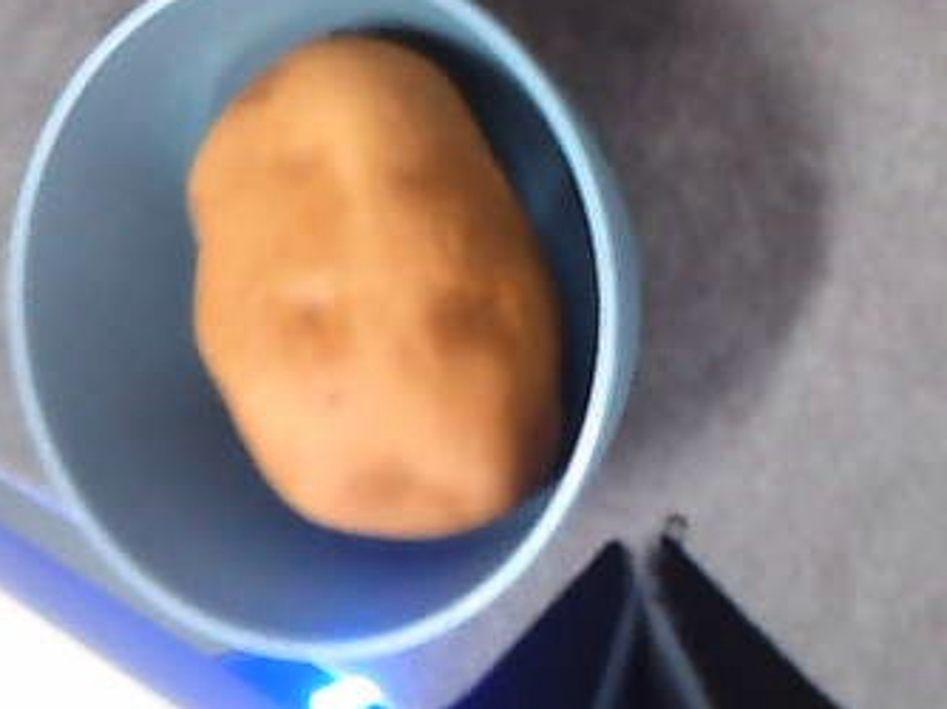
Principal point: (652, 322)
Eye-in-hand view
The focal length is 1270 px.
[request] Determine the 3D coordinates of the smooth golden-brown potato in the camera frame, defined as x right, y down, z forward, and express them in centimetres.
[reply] (-4.8, -0.5, 21.9)
